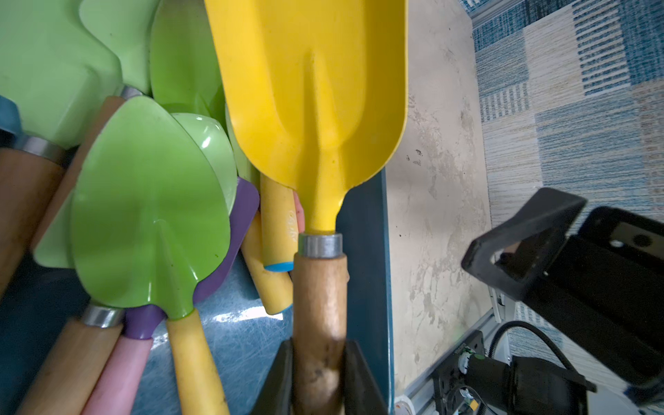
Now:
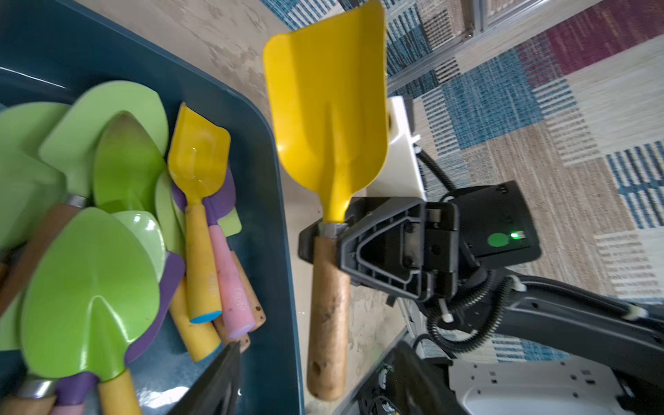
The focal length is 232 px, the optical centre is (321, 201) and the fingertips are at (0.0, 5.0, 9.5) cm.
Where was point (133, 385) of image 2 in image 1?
[203, 326]
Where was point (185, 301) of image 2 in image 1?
[260, 243]
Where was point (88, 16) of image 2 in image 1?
out of view
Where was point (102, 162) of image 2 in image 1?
[159, 44]
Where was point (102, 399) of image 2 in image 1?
[171, 338]
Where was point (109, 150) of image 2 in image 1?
[167, 28]
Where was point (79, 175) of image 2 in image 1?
[134, 61]
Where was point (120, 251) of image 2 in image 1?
[183, 166]
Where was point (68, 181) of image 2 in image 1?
[122, 67]
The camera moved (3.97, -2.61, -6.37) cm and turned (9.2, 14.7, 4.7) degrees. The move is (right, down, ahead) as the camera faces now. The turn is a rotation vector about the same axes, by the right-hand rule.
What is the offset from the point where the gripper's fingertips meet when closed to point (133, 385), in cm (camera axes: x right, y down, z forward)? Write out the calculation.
Match in image 1: (203, 326)
Lens distortion: small
Corrected for the turn = (203, 326) rotated by (-9.2, -14.7, -4.7) degrees = (108, 429)
Shift in y = 429 - 385 = 44 px
Pixels from centre = 429 - 201 = 228 px
Depth = (focal length * move down - pixels from centre * move ahead) / shift = (232 * (-2.61) - 228 * (-6.37)) / 44 = (-605.52 - (-1452.36)) / 44 = 846.84 / 44 = 19.2 cm
Right of the camera ≈ -15.6 cm
Down from the camera ≈ 14.3 cm
From the fingertips = (right, down, depth) - fingertips = (-15.6, 14.3, 19.2) - (0.0, 5.0, 9.5) = (-15.6, 9.3, 9.7) cm
Would closing now pinch that exact spot? no
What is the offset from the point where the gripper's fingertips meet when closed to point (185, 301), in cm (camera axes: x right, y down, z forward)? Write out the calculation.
Match in image 1: (260, 243)
Lens distortion: small
Corrected for the turn = (260, 243) rotated by (-9.2, -14.7, -4.7) degrees = (191, 299)
Shift in x = 191 - 185 = 6 px, too small to triangulate
Depth ≈ 20.6 cm
Right of the camera ≈ -12.0 cm
Down from the camera ≈ 8.3 cm
From the fingertips = (right, down, depth) - fingertips = (-12.0, 8.3, 20.6) - (0.0, 5.0, 9.5) = (-12.0, 3.3, 11.1) cm
Would closing now pinch that exact spot? no
